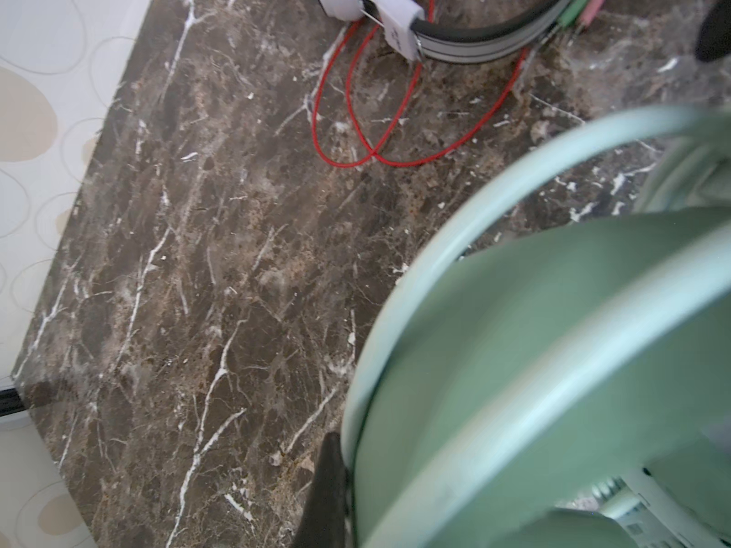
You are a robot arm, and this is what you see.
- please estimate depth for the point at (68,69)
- 37.9 centimetres
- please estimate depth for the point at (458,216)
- 6.1 centimetres
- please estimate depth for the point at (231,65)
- 34.1 centimetres
